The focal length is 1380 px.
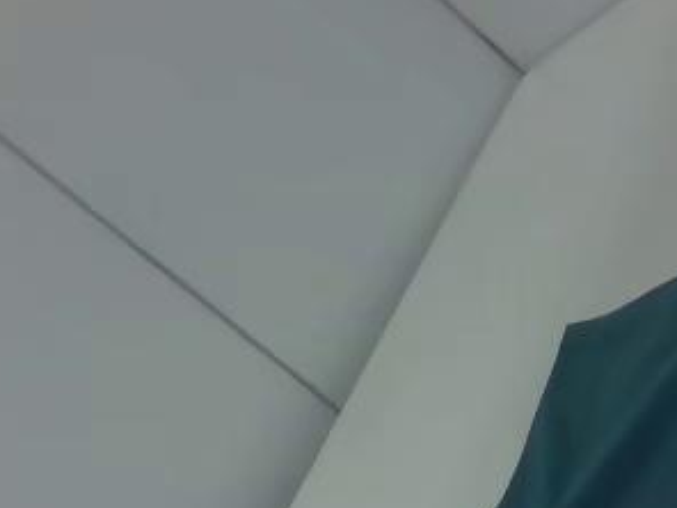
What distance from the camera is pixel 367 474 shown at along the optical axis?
1.012 m

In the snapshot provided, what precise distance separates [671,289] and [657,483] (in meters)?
0.155

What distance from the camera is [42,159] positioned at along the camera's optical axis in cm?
115.7

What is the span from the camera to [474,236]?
117.0cm

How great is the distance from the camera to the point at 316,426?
47.89 inches

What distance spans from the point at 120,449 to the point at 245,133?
1.039 ft

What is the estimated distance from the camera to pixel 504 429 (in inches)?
33.35

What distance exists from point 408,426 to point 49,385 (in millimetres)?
304

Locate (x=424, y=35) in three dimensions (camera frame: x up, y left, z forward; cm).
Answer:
(21.1, -8.2, 138.1)

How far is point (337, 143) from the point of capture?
130.4 centimetres

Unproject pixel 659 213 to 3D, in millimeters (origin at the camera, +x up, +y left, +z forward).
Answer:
(24, -196, 873)

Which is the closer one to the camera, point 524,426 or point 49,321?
point 524,426

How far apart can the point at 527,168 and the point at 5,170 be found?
0.431 metres

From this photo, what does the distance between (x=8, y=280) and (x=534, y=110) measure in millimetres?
492

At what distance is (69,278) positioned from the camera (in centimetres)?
114.1

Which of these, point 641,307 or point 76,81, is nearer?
point 641,307

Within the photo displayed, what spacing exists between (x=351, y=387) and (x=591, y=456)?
0.560 m

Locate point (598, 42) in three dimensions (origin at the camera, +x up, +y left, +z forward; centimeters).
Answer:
(18.2, -22.4, 124.7)

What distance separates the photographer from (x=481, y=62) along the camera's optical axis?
140.3cm

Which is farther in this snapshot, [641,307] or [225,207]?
[225,207]

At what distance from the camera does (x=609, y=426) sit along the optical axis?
0.702 meters
